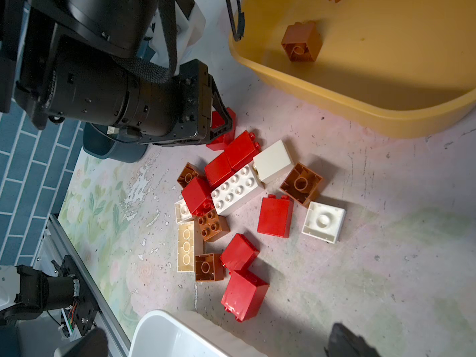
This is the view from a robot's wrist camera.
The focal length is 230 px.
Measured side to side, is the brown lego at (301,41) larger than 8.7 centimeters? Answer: No
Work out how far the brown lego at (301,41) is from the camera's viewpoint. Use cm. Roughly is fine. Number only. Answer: 24
